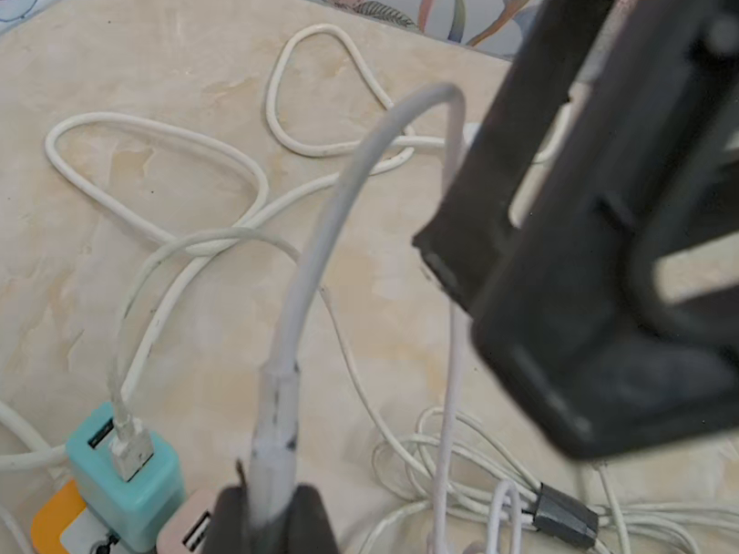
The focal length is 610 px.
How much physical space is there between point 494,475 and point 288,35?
40.6 centimetres

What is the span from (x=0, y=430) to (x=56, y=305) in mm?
73

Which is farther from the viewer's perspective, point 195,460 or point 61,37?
point 61,37

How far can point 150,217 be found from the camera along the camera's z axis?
39.6 cm

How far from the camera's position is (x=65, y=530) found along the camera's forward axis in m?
0.25

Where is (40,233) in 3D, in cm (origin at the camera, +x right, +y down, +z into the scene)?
(-21.5, -2.6, 37.2)

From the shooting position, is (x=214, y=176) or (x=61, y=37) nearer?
(x=214, y=176)

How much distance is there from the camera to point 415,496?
0.32 meters

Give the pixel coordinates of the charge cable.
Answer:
(321, 250)

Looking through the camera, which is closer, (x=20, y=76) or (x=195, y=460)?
(x=195, y=460)

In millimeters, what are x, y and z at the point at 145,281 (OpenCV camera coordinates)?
(-139, 2, 364)

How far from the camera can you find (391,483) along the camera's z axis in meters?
0.32

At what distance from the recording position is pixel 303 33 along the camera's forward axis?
1.817ft

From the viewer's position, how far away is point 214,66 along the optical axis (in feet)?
1.68

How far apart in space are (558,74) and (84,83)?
0.48 m

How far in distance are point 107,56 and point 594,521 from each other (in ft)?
1.57

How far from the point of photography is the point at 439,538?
27.6 cm

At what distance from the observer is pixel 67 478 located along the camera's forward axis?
283 mm
